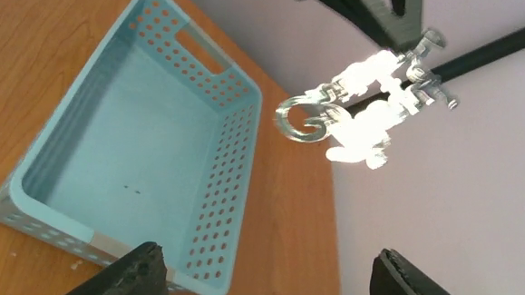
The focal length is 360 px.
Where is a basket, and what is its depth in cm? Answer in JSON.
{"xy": [142, 154], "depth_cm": 41.3}
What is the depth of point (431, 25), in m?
0.702
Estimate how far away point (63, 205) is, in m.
0.322
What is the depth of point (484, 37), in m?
0.718
